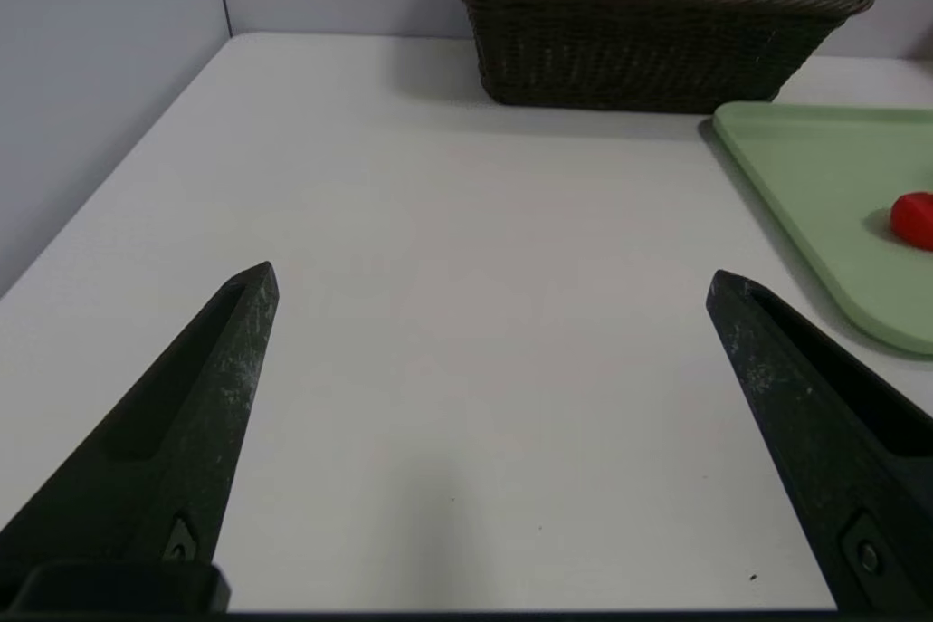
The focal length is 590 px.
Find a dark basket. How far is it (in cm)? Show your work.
Location: (657, 48)
Edge pixels: (474, 42), (822, 42)
Size in pixels = 822 - 474 = 348 px
Actual size: about 24.8 cm
Distance from the camera = focal length * actual size / size in pixels = 590 * 24.8 / 348 = 42.0 cm
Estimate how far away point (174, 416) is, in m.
0.081
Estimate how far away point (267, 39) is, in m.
0.578
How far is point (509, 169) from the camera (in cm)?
39.8
